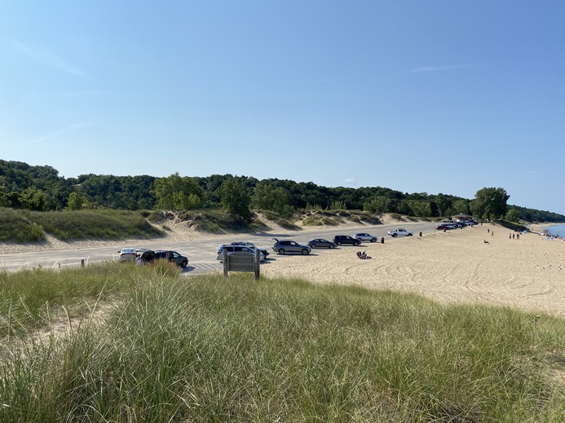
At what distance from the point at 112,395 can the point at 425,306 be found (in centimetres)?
601

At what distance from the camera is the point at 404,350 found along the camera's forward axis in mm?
3789

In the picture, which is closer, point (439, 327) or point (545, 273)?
point (439, 327)

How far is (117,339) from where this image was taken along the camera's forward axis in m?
3.50

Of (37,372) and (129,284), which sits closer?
(37,372)

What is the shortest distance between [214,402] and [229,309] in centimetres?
275

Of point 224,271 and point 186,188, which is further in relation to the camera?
point 186,188

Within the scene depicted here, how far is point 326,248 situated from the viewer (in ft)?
125

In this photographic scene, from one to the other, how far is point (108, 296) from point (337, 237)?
1427 inches

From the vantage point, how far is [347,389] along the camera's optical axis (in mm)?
3100

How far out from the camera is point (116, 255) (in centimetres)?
2764

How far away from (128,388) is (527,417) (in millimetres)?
3416

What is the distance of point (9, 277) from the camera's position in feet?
27.3

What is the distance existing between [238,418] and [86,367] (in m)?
1.43

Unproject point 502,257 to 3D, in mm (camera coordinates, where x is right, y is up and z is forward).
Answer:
(22514, -4670, 34375)

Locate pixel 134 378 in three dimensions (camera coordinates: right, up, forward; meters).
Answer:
(-1.26, -1.43, 2.87)

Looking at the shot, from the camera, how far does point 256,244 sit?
39688mm

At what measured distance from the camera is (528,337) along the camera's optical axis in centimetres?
510

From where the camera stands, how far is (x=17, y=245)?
31688 millimetres

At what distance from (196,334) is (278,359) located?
3.18ft

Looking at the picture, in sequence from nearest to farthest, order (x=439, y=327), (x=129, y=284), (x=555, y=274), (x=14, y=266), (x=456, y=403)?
(x=456, y=403) < (x=439, y=327) < (x=129, y=284) < (x=14, y=266) < (x=555, y=274)

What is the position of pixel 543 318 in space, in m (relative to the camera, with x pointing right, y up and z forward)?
(6.13, -2.51, 7.90)

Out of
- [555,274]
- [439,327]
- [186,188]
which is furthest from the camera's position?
[186,188]
